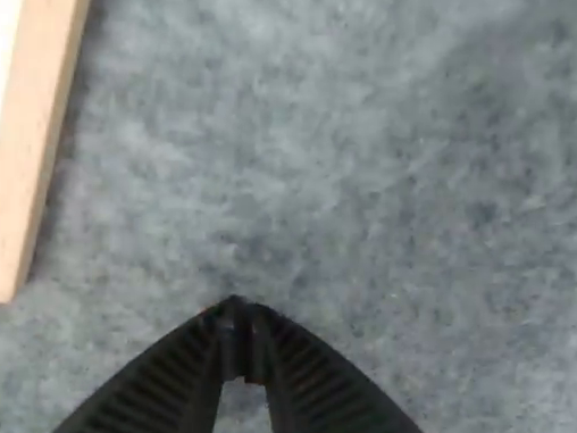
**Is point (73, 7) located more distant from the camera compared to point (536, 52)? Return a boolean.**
false

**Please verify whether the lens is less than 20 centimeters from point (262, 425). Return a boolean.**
true

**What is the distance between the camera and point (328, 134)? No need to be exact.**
11 centimeters

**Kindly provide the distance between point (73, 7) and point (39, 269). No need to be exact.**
6 centimeters

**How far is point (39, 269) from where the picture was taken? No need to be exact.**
11 centimeters

